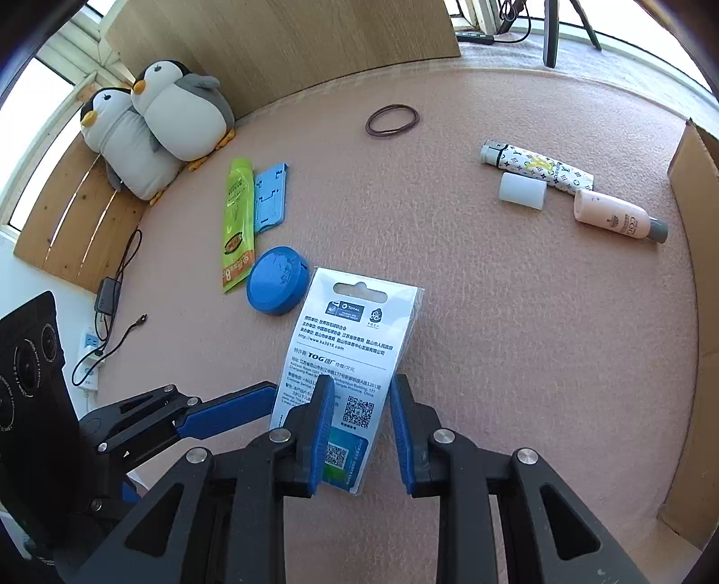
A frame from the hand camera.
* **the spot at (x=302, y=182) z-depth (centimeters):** 23
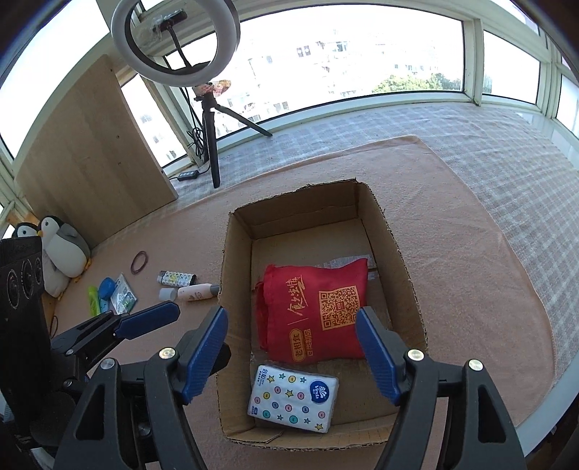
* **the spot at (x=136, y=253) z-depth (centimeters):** 40
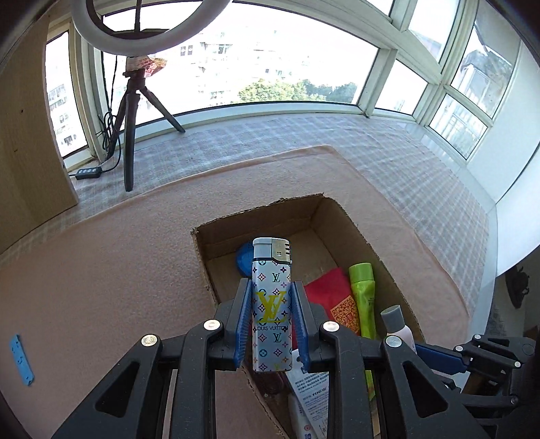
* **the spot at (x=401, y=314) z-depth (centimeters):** 12
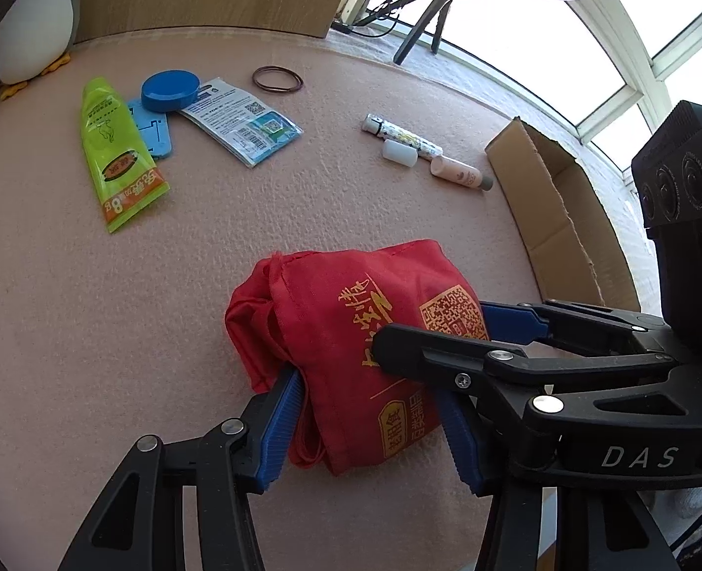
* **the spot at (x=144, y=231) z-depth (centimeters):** 15
